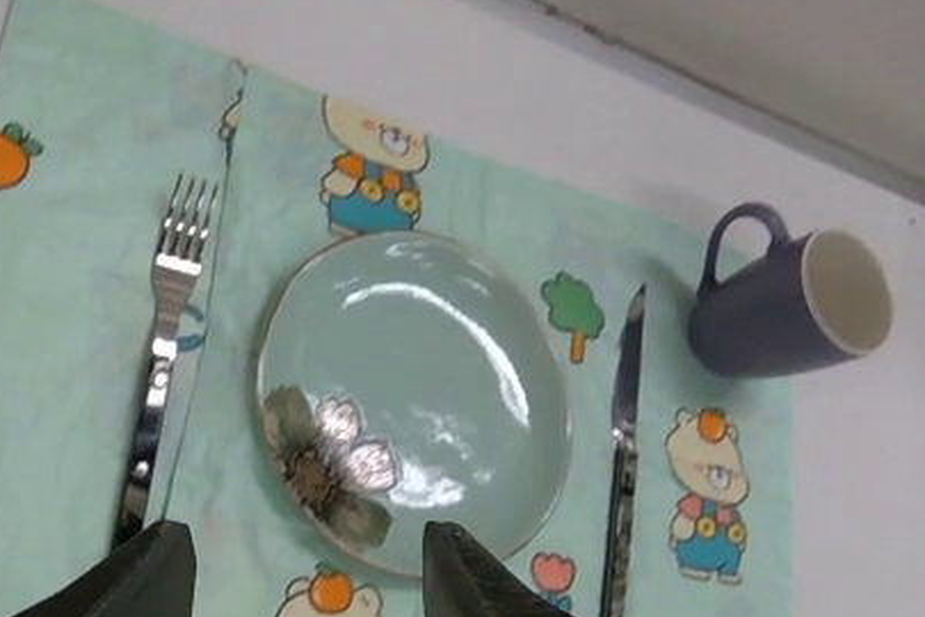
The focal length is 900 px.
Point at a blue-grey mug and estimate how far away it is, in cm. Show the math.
Pixel: (789, 302)
Edges: (699, 279), (889, 326)
Size in the image = √((889 − 699)² + (326 − 279)²) = 196 px
Actual size ≈ 11.8 cm
Distance from the camera = focal length × actual size ÷ size in the image = 900 × 11.8 ÷ 196 = 54.2 cm
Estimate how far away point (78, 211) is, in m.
0.46
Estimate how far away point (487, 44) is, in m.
0.59
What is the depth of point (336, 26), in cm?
54.3
